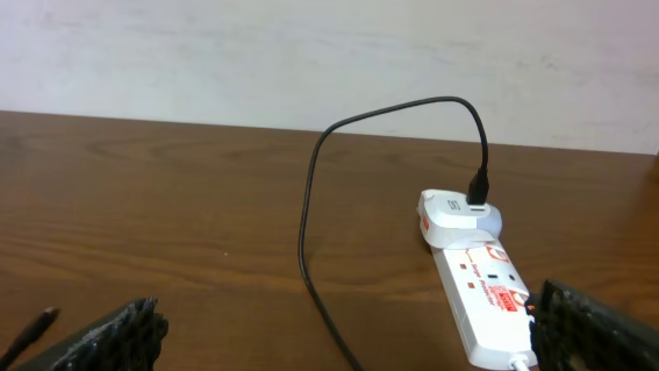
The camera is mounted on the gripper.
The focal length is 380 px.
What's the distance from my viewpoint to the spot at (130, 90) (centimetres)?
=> 58.3 cm, roughly.
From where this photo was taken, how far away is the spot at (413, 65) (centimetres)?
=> 56.2 cm.
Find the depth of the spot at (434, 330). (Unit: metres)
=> Roughly 0.289 m.
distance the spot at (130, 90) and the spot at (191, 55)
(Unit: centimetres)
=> Roughly 11.6 cm in a straight line.
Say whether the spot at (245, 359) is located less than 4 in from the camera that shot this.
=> no
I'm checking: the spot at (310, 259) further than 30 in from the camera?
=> no
